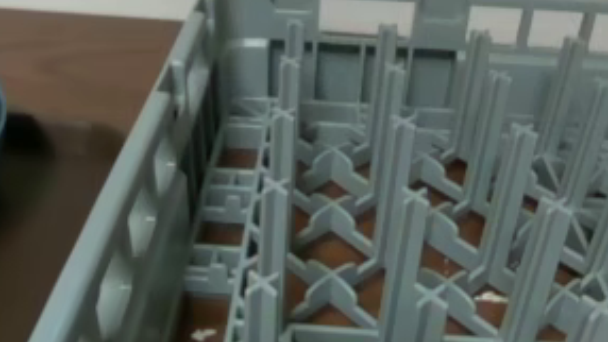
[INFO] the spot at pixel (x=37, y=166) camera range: 41.3 centimeters
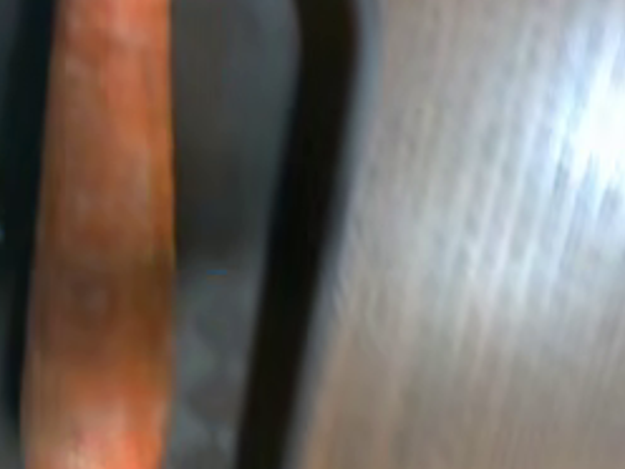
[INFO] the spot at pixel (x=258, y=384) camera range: 18.0 centimeters
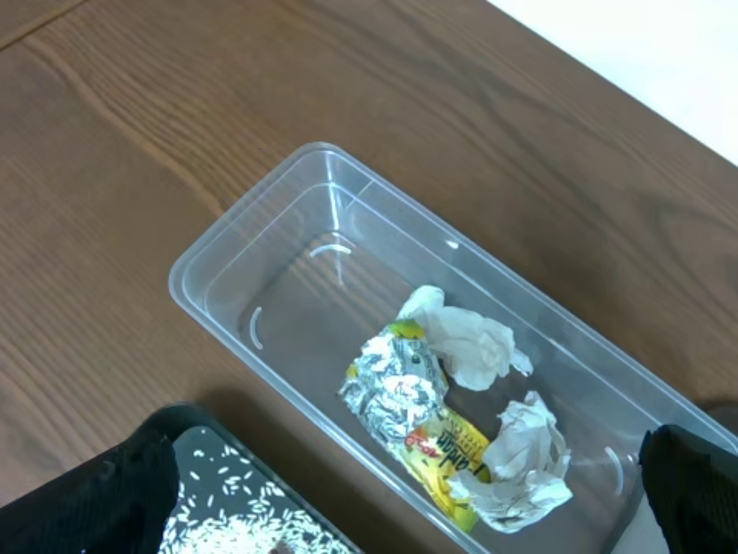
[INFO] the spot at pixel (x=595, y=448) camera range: 34.1 centimeters
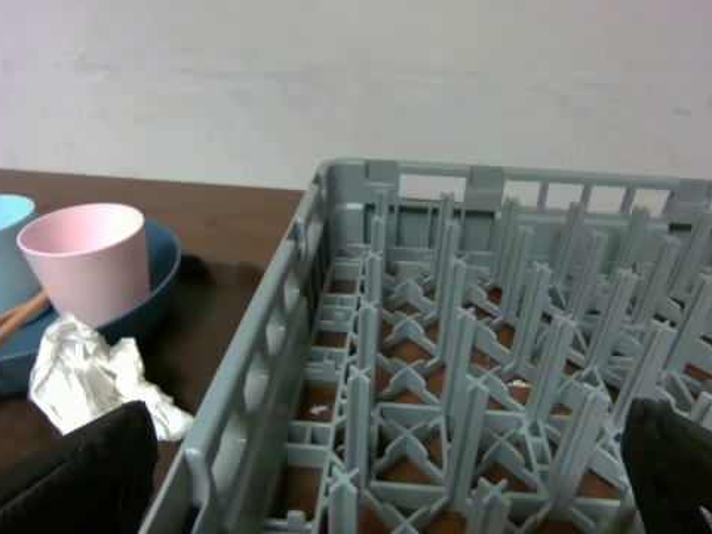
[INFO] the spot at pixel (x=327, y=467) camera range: 26.2 centimeters
